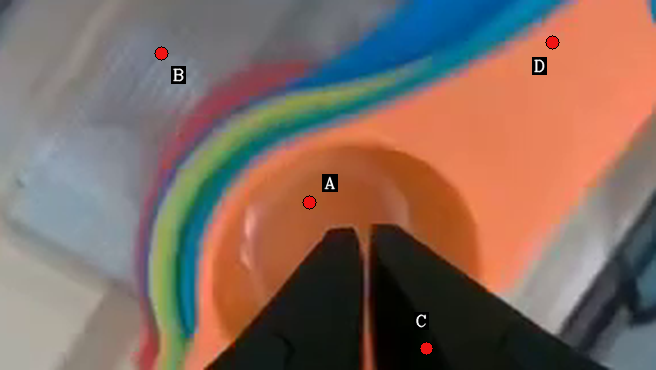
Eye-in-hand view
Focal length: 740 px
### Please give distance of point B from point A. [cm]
8.3 centimetres or so.

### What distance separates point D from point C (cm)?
About 10.1 centimetres, straight-line.

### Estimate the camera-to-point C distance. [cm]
7.5 centimetres.

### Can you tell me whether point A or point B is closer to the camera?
I'd say point A.

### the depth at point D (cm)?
Looks like 15.7 centimetres.

